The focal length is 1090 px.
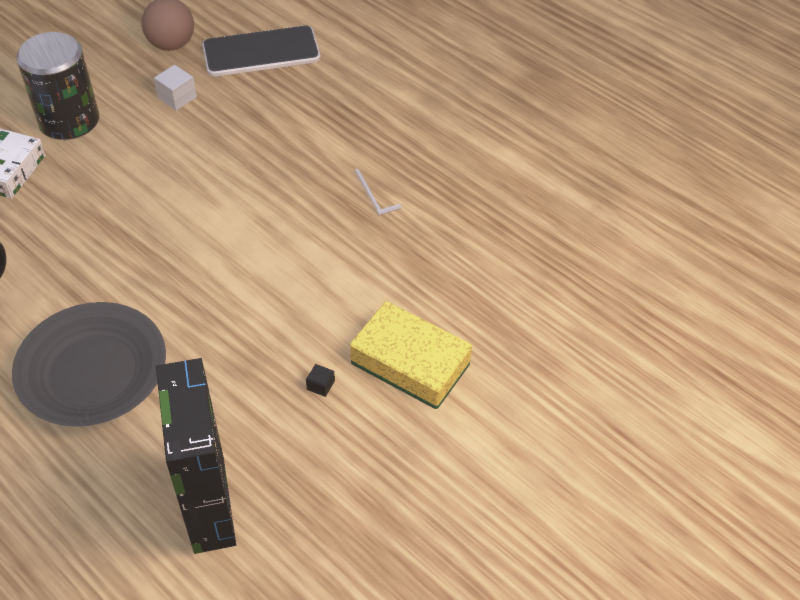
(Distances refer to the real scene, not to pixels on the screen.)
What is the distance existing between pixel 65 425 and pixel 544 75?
2.443ft

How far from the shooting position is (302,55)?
1.412m

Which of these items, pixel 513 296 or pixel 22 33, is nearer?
pixel 513 296

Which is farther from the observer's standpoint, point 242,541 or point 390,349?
point 390,349

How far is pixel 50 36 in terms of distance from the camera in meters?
1.269

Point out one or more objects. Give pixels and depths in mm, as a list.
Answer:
- can (58, 85): 1250 mm
- cube (320, 380): 1085 mm

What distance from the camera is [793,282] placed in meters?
1.201

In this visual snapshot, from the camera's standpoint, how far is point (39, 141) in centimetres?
128.1

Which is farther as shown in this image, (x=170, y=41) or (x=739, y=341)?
(x=170, y=41)

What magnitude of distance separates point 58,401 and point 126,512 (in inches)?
5.69

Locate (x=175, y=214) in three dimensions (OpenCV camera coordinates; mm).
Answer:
(-257, -98, 1248)

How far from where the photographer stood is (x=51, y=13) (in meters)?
1.470

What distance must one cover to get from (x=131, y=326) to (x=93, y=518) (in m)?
0.213

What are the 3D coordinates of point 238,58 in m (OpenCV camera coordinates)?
(-0.208, -0.311, 1.406)

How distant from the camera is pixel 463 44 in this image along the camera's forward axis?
56.83 inches

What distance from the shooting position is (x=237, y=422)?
3.538 feet

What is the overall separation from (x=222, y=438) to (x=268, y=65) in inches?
21.63

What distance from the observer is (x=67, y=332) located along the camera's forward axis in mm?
1131
